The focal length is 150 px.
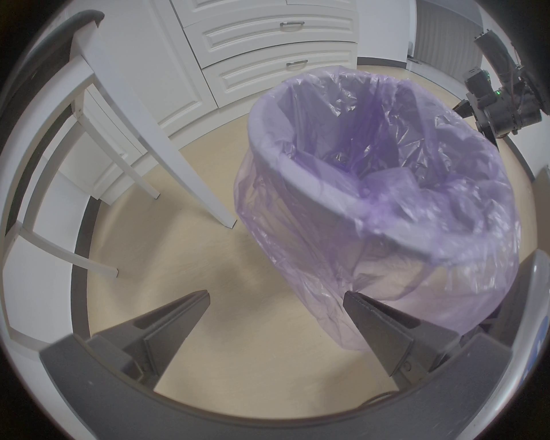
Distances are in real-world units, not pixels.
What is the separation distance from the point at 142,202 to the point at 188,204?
0.955 feet

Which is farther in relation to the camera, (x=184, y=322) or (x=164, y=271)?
(x=164, y=271)

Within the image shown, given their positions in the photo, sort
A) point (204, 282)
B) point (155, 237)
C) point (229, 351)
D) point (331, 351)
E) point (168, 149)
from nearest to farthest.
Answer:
point (168, 149), point (331, 351), point (229, 351), point (204, 282), point (155, 237)

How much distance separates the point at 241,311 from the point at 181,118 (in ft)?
2.359

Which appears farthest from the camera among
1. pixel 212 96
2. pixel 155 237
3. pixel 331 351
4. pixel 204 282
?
pixel 212 96

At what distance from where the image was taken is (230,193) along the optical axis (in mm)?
392

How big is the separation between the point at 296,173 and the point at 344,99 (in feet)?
0.523

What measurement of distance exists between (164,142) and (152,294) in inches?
14.88

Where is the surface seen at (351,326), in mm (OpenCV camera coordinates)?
(135, 186, 207)

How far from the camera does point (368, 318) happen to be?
6.0 centimetres

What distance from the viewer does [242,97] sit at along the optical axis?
0.525m

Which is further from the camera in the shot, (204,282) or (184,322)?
(204,282)

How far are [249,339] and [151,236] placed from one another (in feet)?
1.354

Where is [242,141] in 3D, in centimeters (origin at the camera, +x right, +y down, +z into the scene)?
(-11.7, -29.2, 49.9)

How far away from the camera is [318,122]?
0.492 feet

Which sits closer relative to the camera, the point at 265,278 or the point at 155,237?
the point at 265,278

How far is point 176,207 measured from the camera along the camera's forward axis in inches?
16.23

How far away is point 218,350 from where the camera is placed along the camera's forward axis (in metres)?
0.223

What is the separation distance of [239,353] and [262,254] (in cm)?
20.3

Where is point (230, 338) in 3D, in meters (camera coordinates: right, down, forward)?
(-0.085, 0.226, 0.232)

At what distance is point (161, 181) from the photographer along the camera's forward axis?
506 millimetres

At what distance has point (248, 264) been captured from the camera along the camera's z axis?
0.293 m

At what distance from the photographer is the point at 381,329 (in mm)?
49
